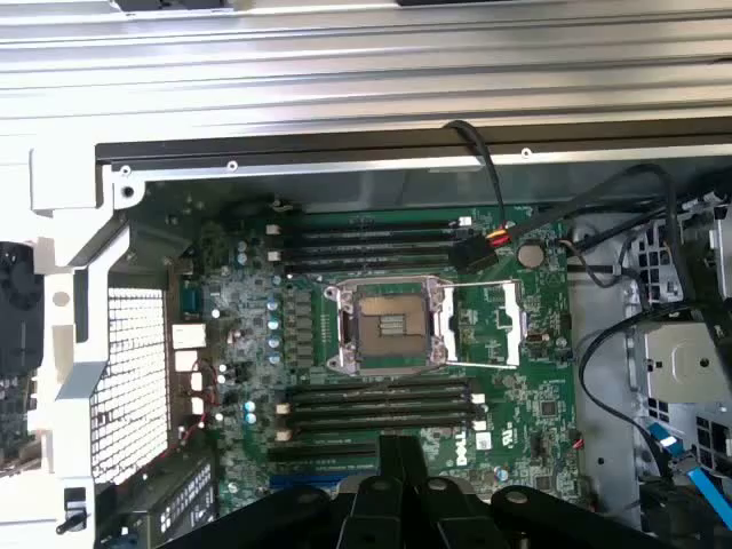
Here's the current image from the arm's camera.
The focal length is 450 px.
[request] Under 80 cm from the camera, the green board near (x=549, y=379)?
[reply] yes
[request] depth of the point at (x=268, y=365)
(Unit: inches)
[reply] around 14.0 in
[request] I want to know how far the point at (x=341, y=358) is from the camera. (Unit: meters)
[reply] around 0.353 m
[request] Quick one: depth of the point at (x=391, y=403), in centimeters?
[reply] around 35.4 cm
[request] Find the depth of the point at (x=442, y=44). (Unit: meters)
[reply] around 0.386 m
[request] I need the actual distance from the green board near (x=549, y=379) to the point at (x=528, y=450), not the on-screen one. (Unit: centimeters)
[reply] around 5.8 cm
